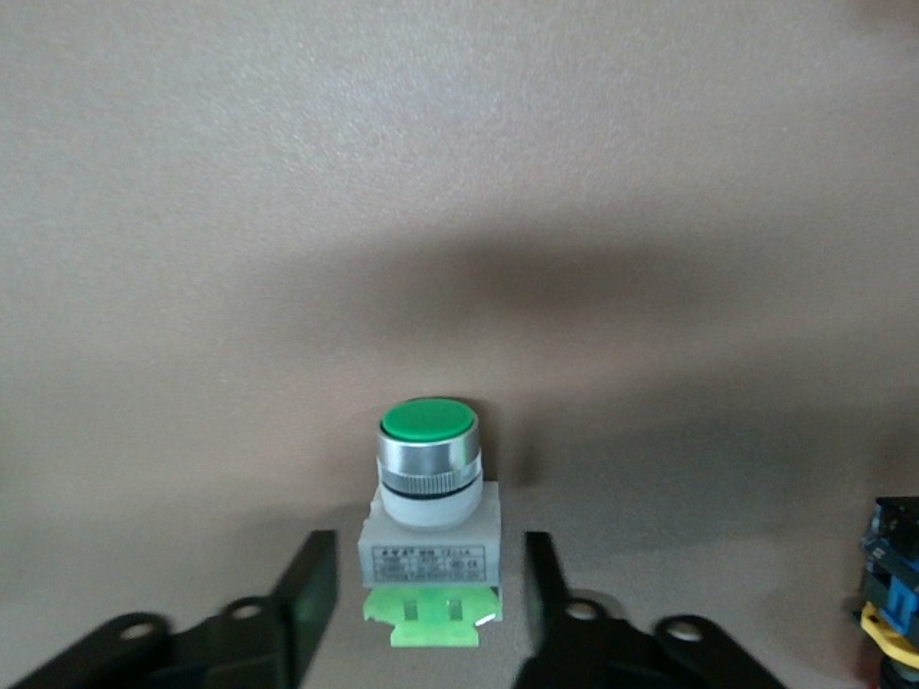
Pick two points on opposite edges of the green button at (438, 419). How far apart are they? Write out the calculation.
True span: about 2.5 cm
Opposite edges: (382, 419), (474, 419)
Span in pixels = 474 - 382 = 92 px
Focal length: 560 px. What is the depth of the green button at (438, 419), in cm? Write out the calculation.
Distance = focal length * true span / span in pixels = 560 * 2.5 / 92 = 15.2 cm
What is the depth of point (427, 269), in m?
0.152
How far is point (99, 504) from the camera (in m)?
0.179
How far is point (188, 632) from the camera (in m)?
0.115
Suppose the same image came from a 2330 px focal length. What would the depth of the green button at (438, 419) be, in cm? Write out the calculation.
Distance = focal length * true span / span in pixels = 2330 * 2.5 / 92 = 63.3 cm
